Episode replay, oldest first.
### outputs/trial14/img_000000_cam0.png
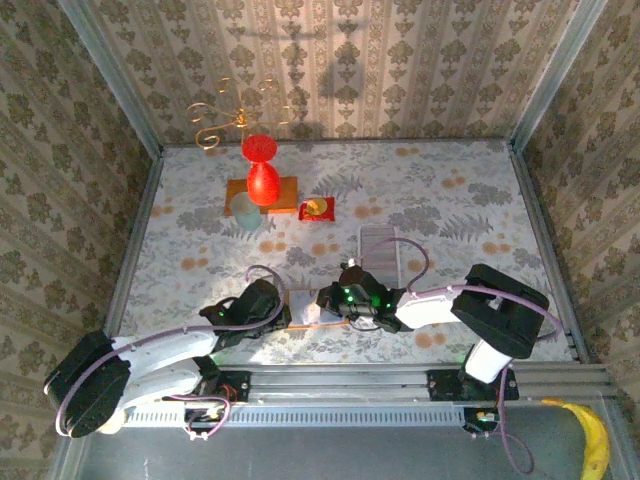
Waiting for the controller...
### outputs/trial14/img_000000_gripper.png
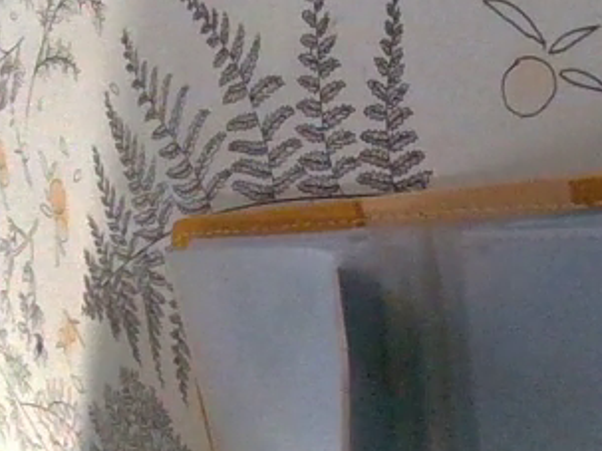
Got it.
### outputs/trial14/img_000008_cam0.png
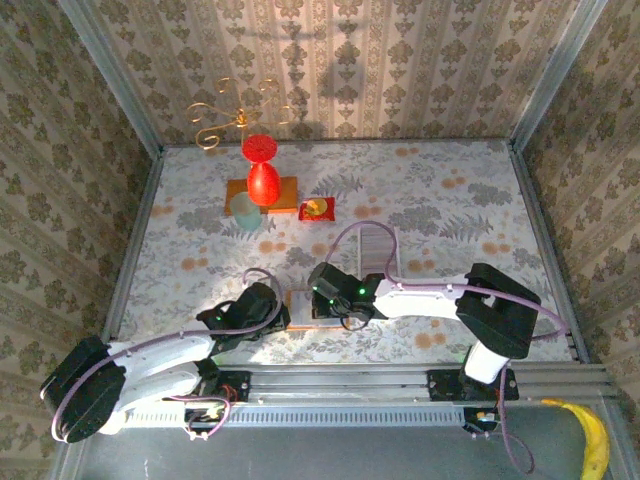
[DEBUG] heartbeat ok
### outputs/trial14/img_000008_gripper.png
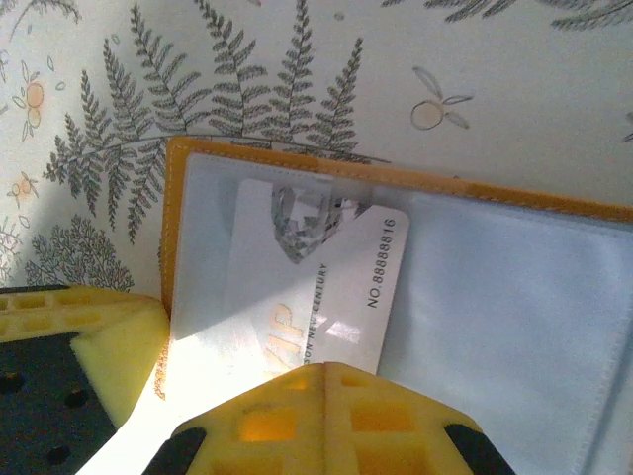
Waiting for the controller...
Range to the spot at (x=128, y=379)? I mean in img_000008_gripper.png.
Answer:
The spot at (x=128, y=379) sits about 12.3 centimetres away.
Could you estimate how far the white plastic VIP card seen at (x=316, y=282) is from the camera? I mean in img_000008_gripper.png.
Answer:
Somewhere near 11.5 centimetres.
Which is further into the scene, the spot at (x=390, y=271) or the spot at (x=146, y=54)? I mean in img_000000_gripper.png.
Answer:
The spot at (x=146, y=54) lies farther out.
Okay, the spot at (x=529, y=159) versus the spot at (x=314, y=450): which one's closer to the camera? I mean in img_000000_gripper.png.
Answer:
Closer: the spot at (x=529, y=159)
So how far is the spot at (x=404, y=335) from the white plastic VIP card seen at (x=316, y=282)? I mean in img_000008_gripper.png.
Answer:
I get 2.9 centimetres.
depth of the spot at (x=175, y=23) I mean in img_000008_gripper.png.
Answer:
About 14.0 centimetres.
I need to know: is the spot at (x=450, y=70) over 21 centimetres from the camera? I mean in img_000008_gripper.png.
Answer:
No.
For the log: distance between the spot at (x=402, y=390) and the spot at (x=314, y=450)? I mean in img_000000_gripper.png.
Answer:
Roughly 2.5 centimetres in a straight line.
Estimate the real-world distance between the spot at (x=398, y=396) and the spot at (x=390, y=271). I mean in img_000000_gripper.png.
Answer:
2.0 centimetres
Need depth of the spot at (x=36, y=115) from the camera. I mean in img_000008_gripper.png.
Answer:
About 17.9 centimetres from the camera.
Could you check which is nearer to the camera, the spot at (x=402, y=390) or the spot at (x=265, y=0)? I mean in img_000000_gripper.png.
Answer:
The spot at (x=402, y=390), I think.
